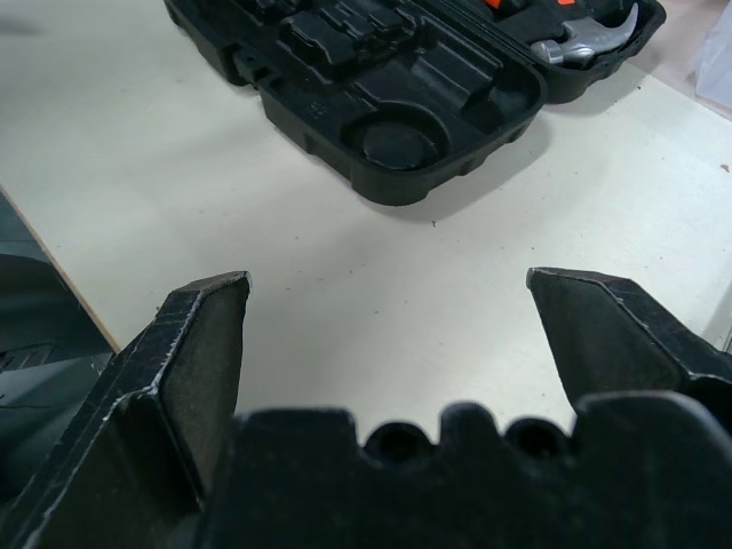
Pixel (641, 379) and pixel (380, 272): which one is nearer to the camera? Pixel (641, 379).
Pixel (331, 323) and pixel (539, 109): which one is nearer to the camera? Pixel (331, 323).
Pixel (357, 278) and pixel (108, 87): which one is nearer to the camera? Pixel (357, 278).
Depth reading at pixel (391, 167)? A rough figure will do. 23 centimeters.
